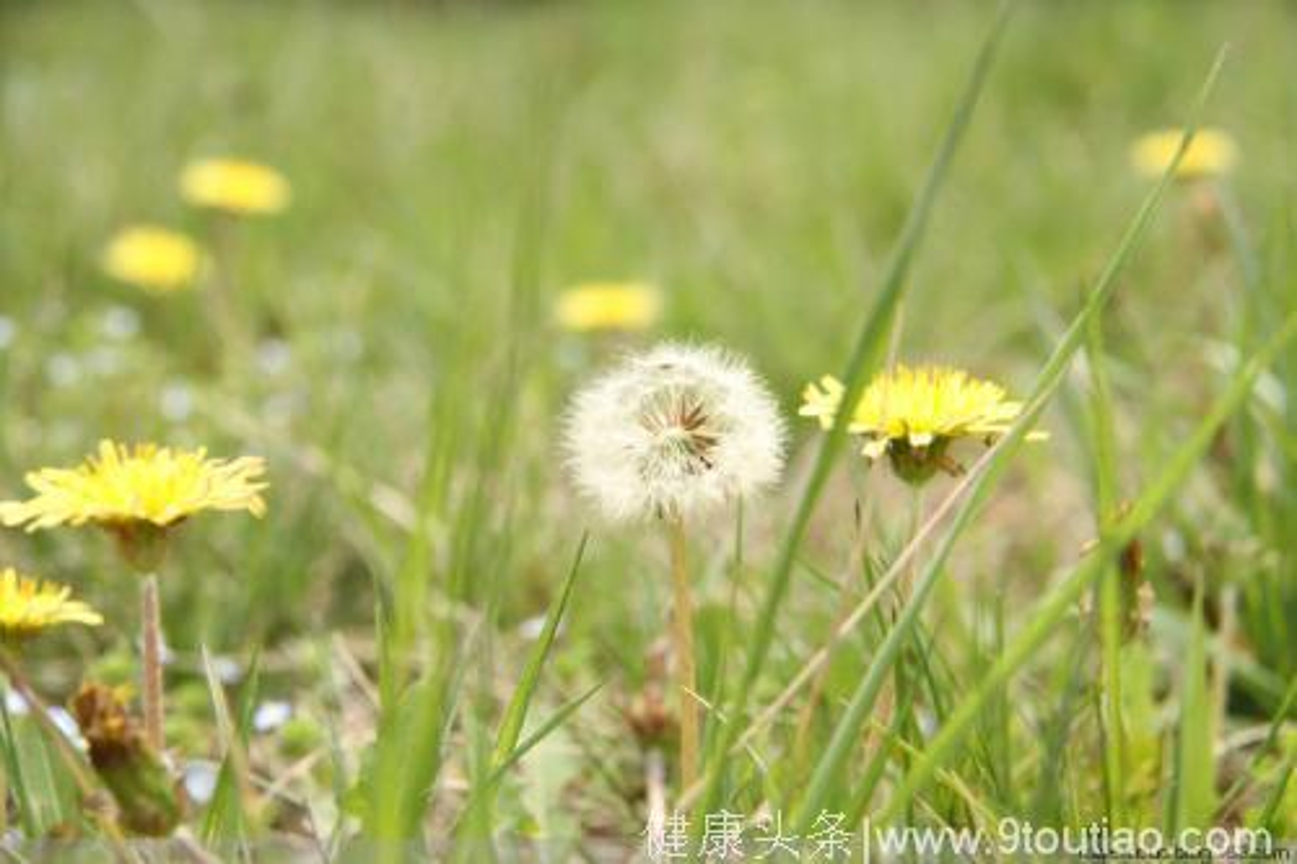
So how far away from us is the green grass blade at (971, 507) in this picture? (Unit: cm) 44 centimetres, roughly.
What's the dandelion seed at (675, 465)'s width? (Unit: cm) I'd put it at 4 centimetres.
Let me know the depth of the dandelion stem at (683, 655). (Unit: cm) It's 46 centimetres away.
